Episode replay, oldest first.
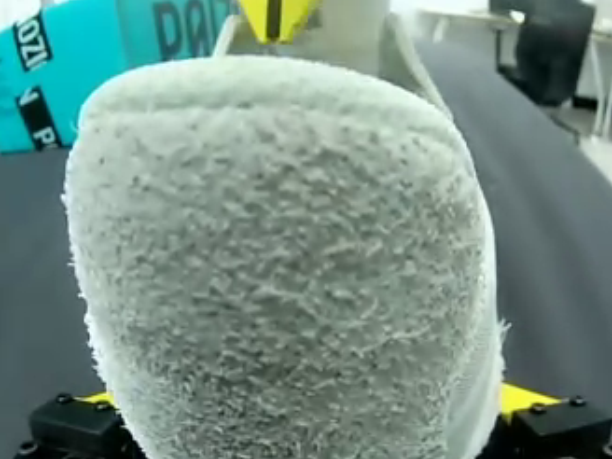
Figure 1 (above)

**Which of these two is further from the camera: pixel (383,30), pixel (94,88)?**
pixel (94,88)

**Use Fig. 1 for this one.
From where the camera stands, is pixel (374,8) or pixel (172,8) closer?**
pixel (374,8)

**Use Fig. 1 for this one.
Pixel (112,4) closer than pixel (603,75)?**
yep

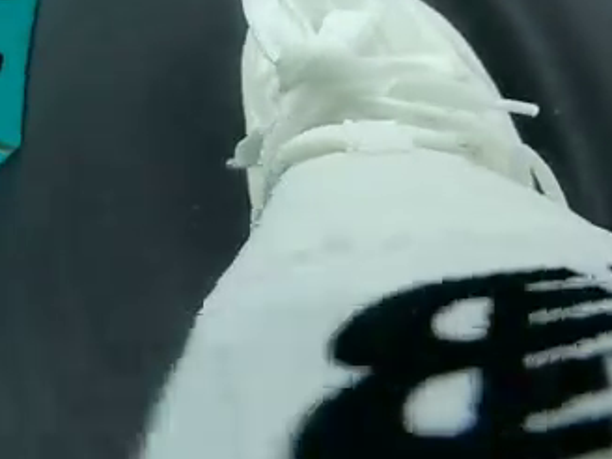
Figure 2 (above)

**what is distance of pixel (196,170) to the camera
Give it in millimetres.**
roughly 184 mm

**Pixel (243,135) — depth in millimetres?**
roughly 181 mm

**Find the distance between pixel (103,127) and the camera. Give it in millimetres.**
roughly 196 mm

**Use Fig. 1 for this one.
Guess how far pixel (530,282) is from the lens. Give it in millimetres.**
roughly 165 mm

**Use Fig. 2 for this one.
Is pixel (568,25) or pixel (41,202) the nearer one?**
pixel (568,25)

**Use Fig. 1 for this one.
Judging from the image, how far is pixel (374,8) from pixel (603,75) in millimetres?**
roughly 3324 mm

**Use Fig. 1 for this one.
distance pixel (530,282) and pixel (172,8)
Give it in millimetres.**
roughly 409 mm

